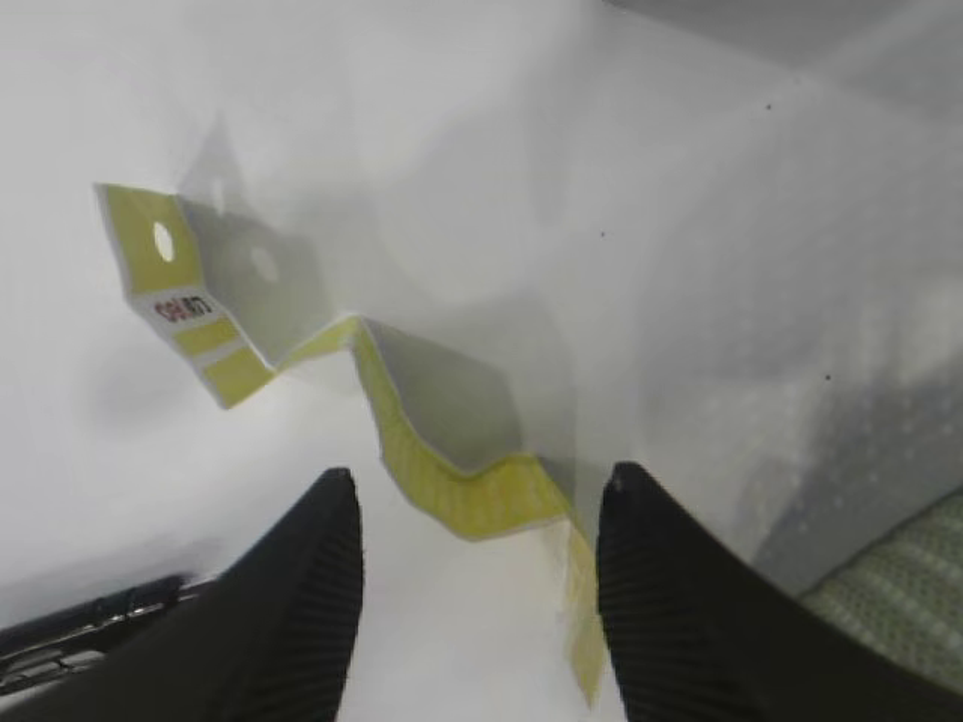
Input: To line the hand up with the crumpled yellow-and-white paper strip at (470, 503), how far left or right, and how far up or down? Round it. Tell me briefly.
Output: Jog 0cm left and 2cm down.
